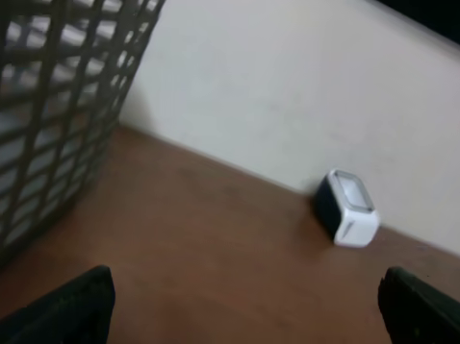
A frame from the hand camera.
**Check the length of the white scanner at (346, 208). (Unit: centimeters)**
I make the white scanner at (346, 208) about 14.3 cm.

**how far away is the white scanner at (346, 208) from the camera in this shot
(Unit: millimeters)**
Approximately 527 mm.

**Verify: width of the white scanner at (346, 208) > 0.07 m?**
yes

